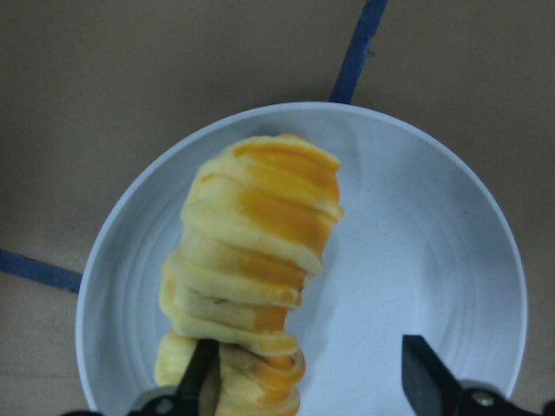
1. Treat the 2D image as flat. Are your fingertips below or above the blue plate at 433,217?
Below.
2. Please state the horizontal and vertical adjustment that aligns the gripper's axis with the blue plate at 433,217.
Right 0.063 metres; up 0.049 metres.
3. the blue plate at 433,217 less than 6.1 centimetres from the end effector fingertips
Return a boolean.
False
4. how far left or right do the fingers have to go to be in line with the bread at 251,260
Left 0.021 metres.
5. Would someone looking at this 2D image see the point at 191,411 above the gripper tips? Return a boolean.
False.
